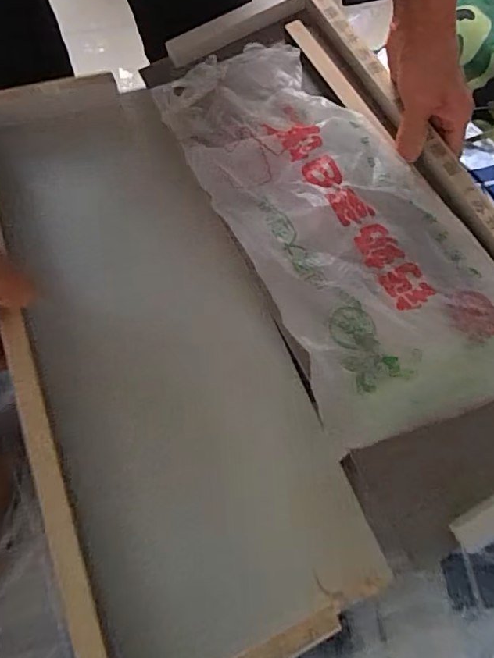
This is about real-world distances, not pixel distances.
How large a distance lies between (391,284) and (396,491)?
0.163m

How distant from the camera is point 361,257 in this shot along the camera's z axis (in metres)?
0.392

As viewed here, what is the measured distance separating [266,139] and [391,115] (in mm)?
135

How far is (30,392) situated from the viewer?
1.301 feet

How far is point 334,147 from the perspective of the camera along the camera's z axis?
0.424 m

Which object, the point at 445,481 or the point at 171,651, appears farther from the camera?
the point at 445,481

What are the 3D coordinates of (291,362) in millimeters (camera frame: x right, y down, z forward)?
(38, 22, 460)

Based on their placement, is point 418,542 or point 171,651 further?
point 418,542

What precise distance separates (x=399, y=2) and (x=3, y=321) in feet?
1.338

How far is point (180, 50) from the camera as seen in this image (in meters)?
0.494

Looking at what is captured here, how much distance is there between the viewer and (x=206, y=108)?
0.456 meters

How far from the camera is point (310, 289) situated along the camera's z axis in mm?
390

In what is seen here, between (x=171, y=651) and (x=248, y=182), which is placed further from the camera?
(x=248, y=182)

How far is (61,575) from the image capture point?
36.8 centimetres

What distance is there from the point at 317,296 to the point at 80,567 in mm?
236

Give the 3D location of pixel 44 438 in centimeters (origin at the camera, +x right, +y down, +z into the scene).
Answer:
(-14.1, 7.0, 39.0)

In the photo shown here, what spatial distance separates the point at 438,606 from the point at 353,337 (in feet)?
0.676

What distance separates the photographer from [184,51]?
19.54 inches

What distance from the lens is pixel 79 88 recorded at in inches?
19.26

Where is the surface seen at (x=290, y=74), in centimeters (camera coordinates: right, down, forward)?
(4.2, -24.9, 46.7)

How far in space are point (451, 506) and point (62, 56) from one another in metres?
0.649
